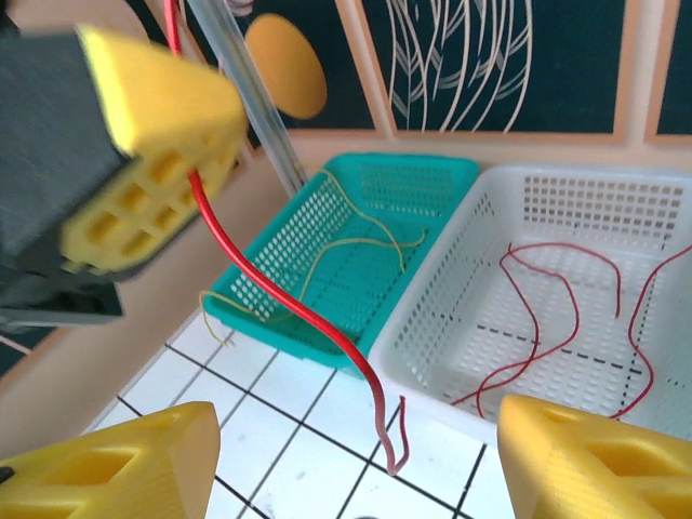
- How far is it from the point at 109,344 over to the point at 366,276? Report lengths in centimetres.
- 42.8 cm.
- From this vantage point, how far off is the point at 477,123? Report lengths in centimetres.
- 60.6 cm.
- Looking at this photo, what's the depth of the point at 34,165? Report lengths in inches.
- 3.8 in.
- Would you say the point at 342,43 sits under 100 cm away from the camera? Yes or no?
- Yes.
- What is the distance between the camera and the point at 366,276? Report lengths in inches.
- 25.2 in.
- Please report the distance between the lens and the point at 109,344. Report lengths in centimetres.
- 68.5 cm.
